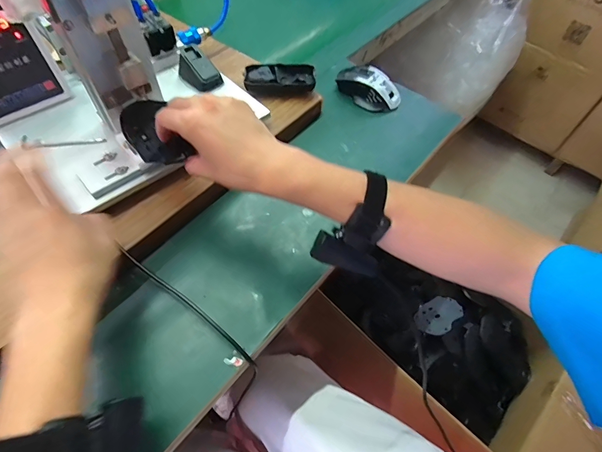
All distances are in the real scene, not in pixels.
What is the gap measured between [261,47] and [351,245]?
1.443 meters

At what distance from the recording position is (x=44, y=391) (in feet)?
0.822

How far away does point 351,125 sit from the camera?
565 millimetres

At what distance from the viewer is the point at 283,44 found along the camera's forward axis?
5.039ft

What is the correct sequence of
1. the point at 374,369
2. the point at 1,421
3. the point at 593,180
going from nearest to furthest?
the point at 1,421 < the point at 374,369 < the point at 593,180

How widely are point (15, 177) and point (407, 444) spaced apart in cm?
51.8

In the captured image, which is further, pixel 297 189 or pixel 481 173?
pixel 481 173

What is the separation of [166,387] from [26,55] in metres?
0.434

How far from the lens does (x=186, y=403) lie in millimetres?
346

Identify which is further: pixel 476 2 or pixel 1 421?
pixel 476 2

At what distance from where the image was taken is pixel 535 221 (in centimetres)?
176.9

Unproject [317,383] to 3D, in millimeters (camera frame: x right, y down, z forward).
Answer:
(25, 237, 542)

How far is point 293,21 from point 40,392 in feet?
4.974

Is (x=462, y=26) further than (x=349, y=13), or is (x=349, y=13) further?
(x=349, y=13)

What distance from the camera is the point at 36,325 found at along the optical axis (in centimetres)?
28.0

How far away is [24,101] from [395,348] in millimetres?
766

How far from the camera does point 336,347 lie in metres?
0.798

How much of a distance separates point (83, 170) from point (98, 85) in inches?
3.86

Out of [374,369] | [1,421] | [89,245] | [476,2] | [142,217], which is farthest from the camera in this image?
[476,2]

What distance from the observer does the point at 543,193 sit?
66.20 inches

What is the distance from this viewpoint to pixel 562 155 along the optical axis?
1576 mm

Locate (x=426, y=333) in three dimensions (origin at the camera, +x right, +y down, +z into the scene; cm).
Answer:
(27.1, 23.2, 77.5)

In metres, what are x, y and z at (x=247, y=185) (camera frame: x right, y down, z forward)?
(-0.051, -0.038, 0.344)
